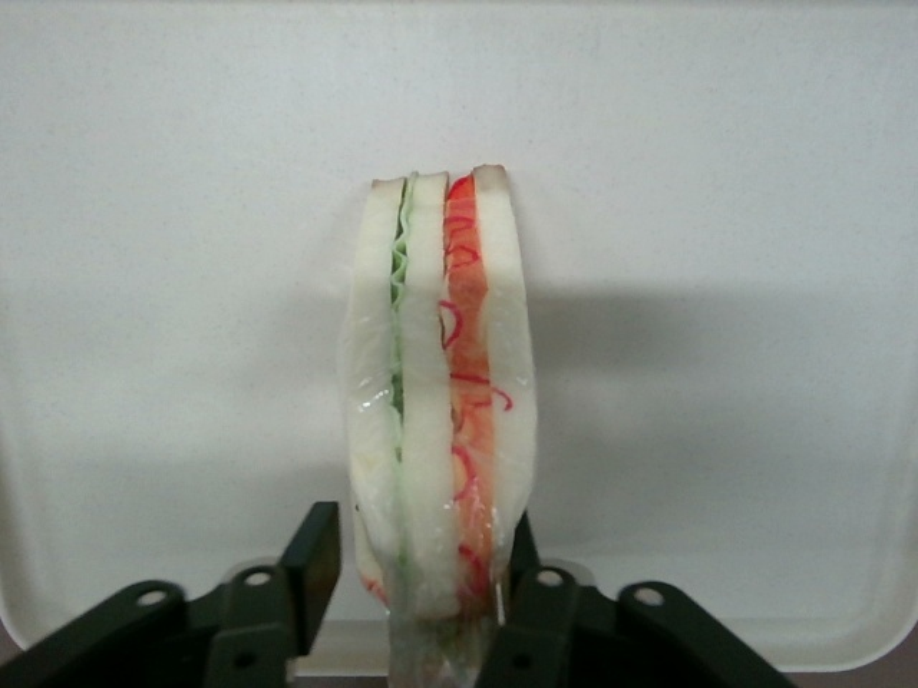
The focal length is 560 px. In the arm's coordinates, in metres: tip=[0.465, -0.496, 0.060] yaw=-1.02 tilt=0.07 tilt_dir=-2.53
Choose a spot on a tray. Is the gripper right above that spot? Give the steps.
Tray: at (709, 158)
Spot straight below the gripper: (421, 529)
Offset right in the image ≈ 0.098 m
Offset up in the image ≈ 0.109 m
Image right, in the arm's axes = (cos(yaw), sin(yaw)) = (cos(-1.02), sin(-1.02)) = (0.523, -0.852)
Image up, in the arm's axes = (-sin(yaw), cos(yaw)) = (0.852, 0.523)
Move = offset right · image right + offset up · image up = 0.098 · (0.523, -0.852) + 0.109 · (0.852, 0.523) = (0.144, -0.026) m
Goal = tip + move = (0.465, -0.496) + (0.144, -0.026) = (0.609, -0.522) m
Length of the move = √(0.144² + (-0.026)²) = 0.146 m
Lined up (within 0.02 m)? 0.146 ≥ 0.02, so no
